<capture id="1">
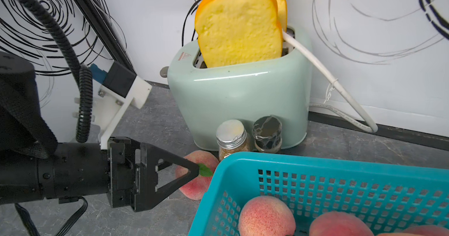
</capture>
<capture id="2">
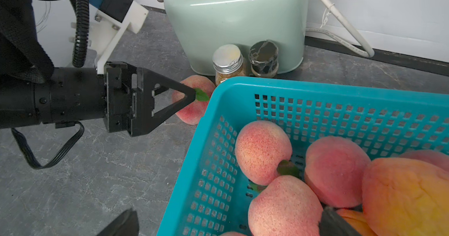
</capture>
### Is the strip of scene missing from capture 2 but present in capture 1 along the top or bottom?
Top

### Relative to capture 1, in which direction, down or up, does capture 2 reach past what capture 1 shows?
Down

